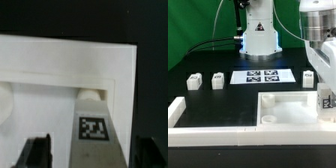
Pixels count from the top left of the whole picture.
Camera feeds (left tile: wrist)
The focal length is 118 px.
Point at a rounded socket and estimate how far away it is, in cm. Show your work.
Location: (90, 96)
Edge pixels: (78, 94), (99, 95)
Apparent size = sqrt((99 - 78)^2 + (95 - 94)^2) = 21 px
Actual size ≈ 2.4 cm
Depth = focal length * actual size / apparent size = 118 * 2.4 / 21 = 13.5 cm
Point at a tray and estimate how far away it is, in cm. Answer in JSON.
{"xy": [67, 60], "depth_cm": 12.0}
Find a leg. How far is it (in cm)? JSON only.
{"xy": [93, 129], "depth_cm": 8.7}
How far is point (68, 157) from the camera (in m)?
0.162
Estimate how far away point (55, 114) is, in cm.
15.5
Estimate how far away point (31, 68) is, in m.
0.121
